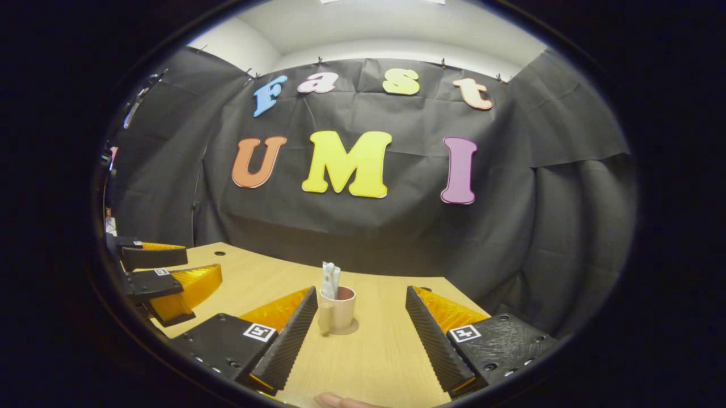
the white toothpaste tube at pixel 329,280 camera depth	12.1 inches
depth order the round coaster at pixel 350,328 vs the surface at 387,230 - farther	the surface at 387,230
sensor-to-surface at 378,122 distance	28.8 inches
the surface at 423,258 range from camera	27.1 inches
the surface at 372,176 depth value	27.7 inches
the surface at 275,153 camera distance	30.3 inches
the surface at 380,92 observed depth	29.7 inches
